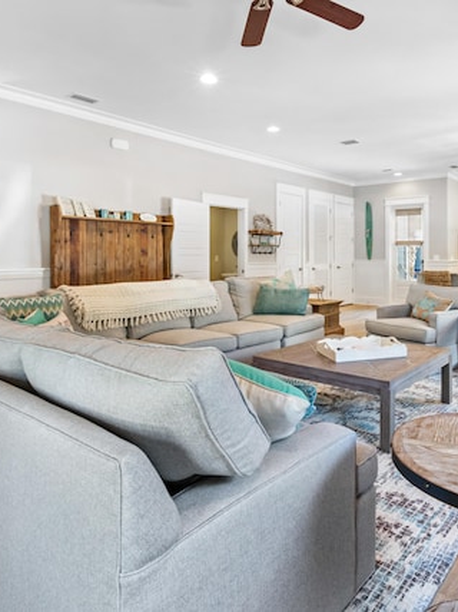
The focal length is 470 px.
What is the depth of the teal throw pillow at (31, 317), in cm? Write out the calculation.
Endpoints: (20, 322), (43, 309)
True span ≈ 16.2 cm
Span in the image = √((43 - 20)² + (322 - 309)²) = 26 px
Depth = focal length · true span / span in the image = 470 · 16.2 / 26 = 292.8 cm
